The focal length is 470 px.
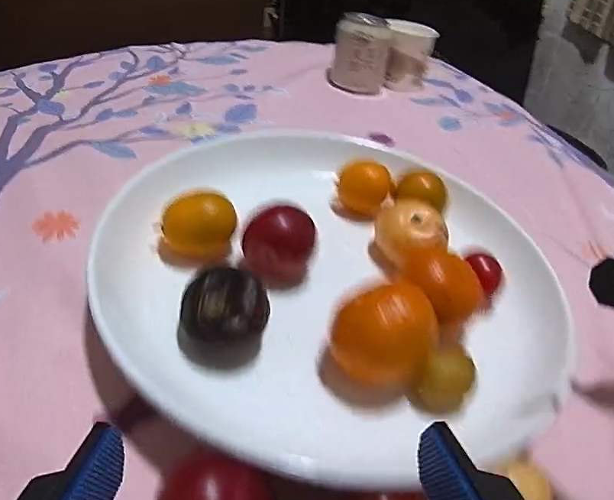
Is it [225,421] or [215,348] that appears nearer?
[225,421]

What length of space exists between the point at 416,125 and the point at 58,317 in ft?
1.31

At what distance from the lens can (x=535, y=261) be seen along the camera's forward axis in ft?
0.87

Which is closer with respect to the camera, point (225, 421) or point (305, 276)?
point (225, 421)

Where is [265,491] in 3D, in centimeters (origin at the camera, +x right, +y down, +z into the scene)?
(-1.3, 7.7, 13.7)

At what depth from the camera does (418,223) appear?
26.2 cm

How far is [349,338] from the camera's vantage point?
7.34 inches

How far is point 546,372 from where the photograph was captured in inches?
7.99

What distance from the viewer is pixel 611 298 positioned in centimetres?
14.8

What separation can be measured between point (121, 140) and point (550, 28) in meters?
1.77

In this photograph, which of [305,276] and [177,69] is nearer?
[305,276]

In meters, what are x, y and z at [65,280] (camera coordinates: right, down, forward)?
(-0.132, 0.014, 0.234)

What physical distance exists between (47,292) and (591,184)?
510mm

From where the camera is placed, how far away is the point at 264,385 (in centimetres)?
19.4

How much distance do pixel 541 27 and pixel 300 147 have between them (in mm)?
1753

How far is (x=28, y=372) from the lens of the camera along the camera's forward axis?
18.5cm

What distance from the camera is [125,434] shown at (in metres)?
0.17

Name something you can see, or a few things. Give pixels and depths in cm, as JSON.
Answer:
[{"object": "white plate", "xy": [140, 296], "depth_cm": 21.4}, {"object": "dark fruit", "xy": [224, 307], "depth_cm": 19.8}]
